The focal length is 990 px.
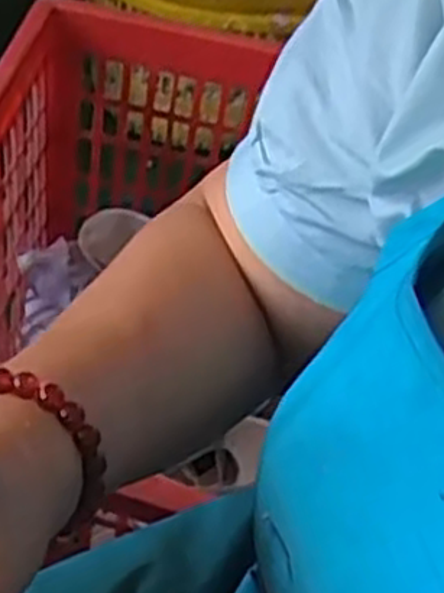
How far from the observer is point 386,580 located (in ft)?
0.75

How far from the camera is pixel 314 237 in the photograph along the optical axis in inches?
14.07

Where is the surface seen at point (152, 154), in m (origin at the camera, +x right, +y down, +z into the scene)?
(-0.088, -0.176, 1.269)

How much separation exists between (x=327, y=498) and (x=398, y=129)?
0.343 ft

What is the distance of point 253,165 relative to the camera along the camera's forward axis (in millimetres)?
374

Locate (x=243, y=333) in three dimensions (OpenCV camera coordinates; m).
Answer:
(0.008, 0.014, 0.375)

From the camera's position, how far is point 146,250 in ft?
1.30

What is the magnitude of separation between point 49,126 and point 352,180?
927 mm

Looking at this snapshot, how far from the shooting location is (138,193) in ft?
4.27

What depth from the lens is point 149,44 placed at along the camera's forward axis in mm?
1184

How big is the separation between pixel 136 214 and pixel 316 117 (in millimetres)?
982

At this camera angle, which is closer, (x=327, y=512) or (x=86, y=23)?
(x=327, y=512)

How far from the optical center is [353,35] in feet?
1.06

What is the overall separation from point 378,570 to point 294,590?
4.7 cm

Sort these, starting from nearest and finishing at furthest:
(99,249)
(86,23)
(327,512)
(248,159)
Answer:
(327,512)
(248,159)
(86,23)
(99,249)

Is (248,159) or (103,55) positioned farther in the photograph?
(103,55)

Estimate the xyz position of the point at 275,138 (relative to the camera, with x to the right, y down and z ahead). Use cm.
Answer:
(1.8, -5.4, 35.7)

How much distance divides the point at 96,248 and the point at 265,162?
95.1cm

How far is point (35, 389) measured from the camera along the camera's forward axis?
0.938ft

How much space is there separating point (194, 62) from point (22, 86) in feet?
0.72

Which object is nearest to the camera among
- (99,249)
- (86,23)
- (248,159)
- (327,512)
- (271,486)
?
(327,512)

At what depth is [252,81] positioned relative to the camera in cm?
122.5

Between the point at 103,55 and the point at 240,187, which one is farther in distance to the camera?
the point at 103,55
